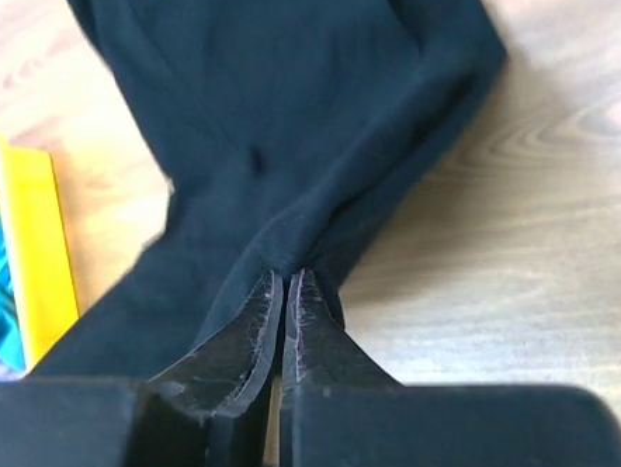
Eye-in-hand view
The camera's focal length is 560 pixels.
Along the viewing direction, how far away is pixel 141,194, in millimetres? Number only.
468
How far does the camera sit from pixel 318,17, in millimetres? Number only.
347
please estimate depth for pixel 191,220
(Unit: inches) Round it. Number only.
17
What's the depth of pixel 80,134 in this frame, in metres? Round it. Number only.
0.51
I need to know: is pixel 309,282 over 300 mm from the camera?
no
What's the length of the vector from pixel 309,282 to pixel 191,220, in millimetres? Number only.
308
